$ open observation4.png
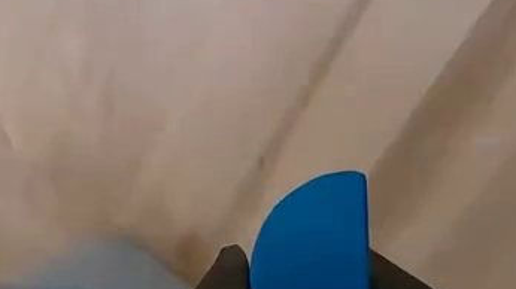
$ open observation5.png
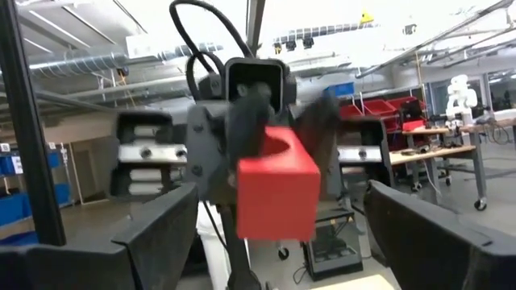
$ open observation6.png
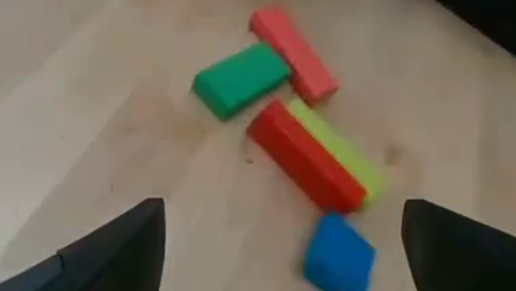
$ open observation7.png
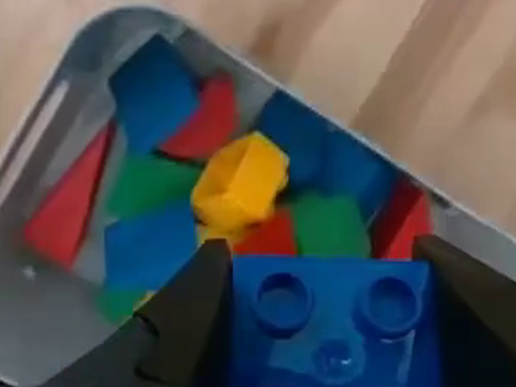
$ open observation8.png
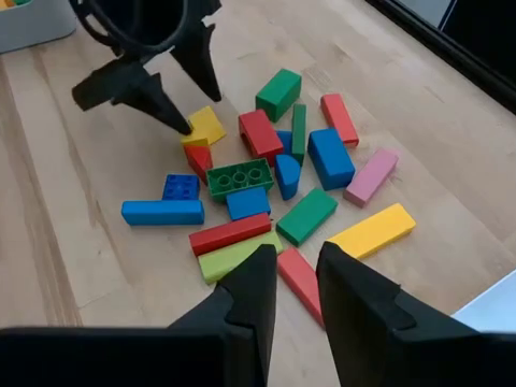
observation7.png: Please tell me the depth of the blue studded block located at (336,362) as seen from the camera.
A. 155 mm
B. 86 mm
B
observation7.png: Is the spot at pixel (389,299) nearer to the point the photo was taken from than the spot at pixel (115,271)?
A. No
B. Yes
B
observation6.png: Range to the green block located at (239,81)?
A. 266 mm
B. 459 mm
A
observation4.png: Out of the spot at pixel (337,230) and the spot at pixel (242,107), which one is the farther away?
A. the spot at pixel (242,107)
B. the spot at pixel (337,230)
A
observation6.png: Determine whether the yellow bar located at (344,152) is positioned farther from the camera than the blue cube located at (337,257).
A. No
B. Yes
B
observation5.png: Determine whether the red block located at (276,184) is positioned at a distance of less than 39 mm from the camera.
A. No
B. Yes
A
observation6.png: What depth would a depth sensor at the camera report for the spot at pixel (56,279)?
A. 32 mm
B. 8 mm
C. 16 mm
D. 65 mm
D
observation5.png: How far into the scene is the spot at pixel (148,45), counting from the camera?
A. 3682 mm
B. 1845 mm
A
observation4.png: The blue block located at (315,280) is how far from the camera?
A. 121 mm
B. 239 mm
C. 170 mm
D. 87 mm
D
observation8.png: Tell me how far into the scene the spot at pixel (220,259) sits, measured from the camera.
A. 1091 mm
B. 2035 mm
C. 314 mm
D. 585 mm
C
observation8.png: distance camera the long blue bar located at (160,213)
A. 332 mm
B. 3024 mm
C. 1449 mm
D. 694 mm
A
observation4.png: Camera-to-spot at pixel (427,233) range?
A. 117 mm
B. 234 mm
B
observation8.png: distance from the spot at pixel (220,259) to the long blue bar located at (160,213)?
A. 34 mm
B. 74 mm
B
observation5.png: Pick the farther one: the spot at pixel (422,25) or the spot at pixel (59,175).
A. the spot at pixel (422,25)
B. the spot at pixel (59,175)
A
